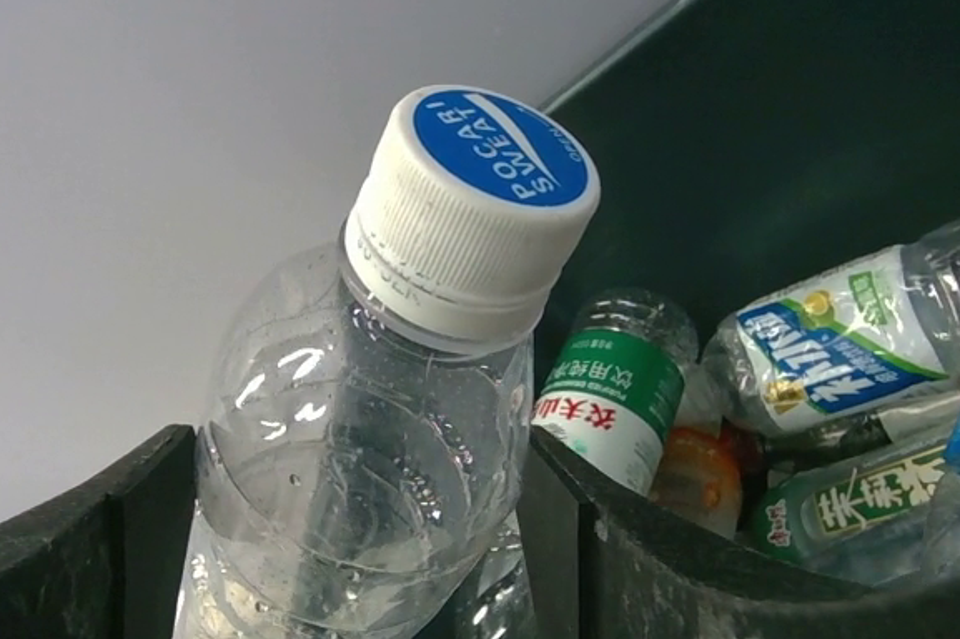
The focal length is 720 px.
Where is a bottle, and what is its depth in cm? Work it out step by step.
Position in the image: (864, 336)
Opposite edges: (886, 249), (939, 389)
Size in pixels = √((939 - 886)² + (389 - 249)²) = 150 px
True size ≈ 6.1 cm
Depth = focal length × true size / size in pixels = 720 × 6.1 / 150 = 29.3 cm
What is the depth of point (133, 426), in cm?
62.5
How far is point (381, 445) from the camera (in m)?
0.12
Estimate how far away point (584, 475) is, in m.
0.11
